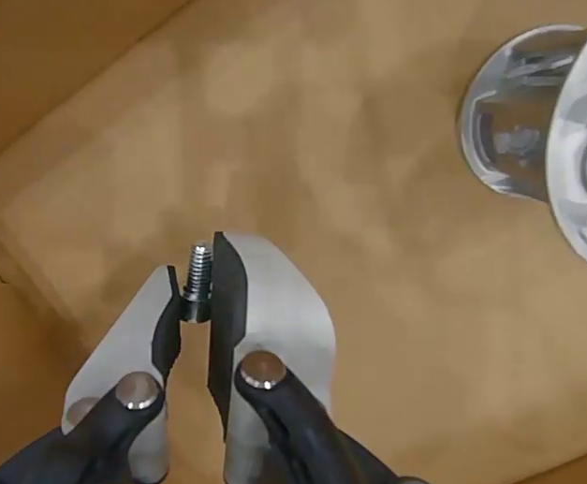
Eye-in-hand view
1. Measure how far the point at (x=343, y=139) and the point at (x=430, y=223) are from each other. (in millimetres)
Roughly 38 millimetres in a straight line.
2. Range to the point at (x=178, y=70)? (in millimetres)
123 millimetres or so.
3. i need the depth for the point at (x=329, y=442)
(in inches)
Roughly 3.0 inches.
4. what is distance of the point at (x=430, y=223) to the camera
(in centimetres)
That's 14.5 centimetres.
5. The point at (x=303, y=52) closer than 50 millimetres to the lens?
no
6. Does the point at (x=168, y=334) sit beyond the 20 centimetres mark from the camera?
no
